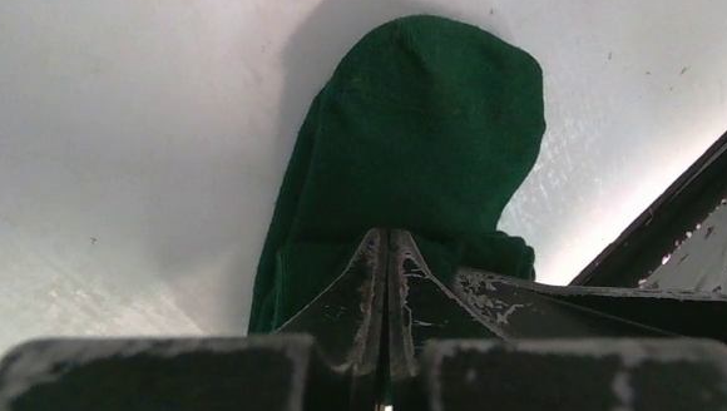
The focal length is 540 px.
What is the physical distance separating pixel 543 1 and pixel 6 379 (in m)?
0.17

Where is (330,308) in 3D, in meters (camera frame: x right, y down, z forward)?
(-0.005, 0.017, 0.091)

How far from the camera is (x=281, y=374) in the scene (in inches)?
1.32

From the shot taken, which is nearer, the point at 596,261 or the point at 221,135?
the point at 221,135

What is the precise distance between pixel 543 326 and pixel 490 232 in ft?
0.17

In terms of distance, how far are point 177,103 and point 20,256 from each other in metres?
0.05

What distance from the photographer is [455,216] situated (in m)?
0.17

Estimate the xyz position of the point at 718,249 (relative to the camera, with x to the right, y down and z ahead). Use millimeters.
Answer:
(204, 26, 298)

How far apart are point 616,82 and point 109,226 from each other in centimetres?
17.9

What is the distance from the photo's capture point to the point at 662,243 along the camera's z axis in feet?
0.89

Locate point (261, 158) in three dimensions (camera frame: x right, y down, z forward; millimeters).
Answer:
(-26, -12, 141)

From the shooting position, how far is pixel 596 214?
0.23 m

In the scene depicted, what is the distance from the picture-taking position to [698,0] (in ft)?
0.67

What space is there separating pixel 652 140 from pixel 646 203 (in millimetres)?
33

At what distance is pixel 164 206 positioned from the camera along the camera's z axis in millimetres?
134

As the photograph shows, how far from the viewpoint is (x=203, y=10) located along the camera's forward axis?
12.0 centimetres

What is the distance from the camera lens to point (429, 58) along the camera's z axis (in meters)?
0.15

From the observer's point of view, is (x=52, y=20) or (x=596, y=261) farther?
(x=596, y=261)

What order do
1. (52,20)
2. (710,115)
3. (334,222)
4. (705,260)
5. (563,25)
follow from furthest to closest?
1. (705,260)
2. (710,115)
3. (563,25)
4. (334,222)
5. (52,20)

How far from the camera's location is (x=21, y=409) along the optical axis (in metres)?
0.03

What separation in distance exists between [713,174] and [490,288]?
0.674ft

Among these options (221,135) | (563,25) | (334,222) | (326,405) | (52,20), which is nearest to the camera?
(326,405)

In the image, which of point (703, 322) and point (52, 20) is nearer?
point (52, 20)
